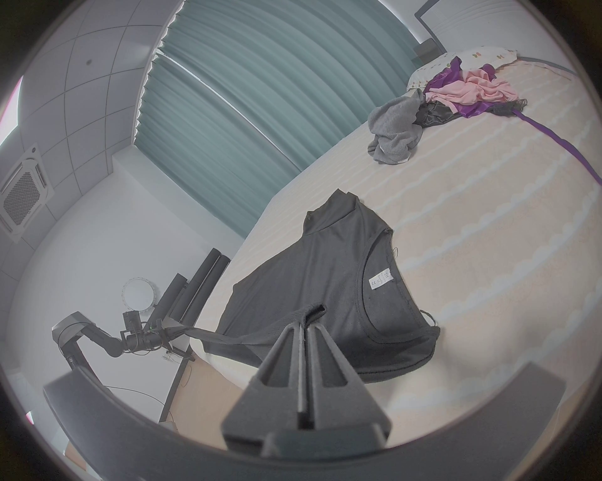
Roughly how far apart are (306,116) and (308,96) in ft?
0.64

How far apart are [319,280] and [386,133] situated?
379 mm

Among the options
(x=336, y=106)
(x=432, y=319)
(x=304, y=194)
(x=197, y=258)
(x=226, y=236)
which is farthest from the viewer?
(x=226, y=236)

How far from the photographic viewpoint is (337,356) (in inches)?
2.41

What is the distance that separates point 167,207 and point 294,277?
2653 millimetres

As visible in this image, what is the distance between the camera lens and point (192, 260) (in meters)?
2.12

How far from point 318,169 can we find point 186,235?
86.21 inches

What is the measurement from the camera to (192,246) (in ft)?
7.11

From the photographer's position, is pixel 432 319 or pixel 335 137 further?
pixel 335 137

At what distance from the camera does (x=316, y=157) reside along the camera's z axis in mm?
1585

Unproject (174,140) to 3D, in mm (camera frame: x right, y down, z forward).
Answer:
(-1731, -1366, 1654)

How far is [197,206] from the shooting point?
7.628 feet

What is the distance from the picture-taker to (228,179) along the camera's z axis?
2035 millimetres

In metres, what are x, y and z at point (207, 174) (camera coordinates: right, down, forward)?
(-1.308, -0.930, 2.000)

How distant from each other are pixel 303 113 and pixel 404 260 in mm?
1657

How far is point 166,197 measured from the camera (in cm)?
202.0

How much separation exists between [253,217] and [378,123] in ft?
7.52

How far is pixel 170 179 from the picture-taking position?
2099 mm

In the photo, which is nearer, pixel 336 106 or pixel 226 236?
pixel 336 106

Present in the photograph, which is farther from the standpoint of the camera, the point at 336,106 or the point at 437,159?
the point at 336,106

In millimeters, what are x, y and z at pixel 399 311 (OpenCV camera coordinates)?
(111, 79, 156)

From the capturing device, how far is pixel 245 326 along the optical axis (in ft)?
1.22

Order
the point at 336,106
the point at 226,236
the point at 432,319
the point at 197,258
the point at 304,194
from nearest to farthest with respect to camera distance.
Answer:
the point at 432,319
the point at 304,194
the point at 336,106
the point at 197,258
the point at 226,236
